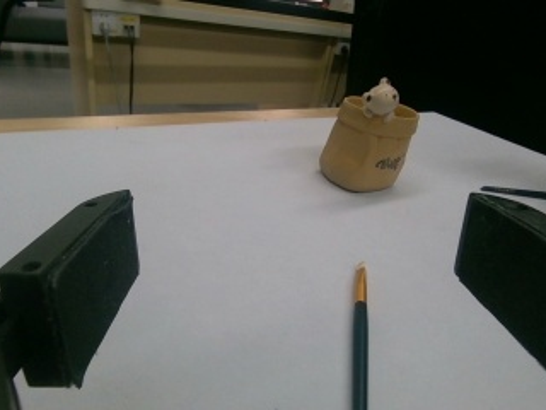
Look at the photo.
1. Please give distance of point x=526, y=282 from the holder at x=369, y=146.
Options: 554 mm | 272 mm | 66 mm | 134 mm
272 mm
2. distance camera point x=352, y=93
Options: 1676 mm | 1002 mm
1676 mm
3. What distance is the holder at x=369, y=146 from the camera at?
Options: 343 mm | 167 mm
343 mm
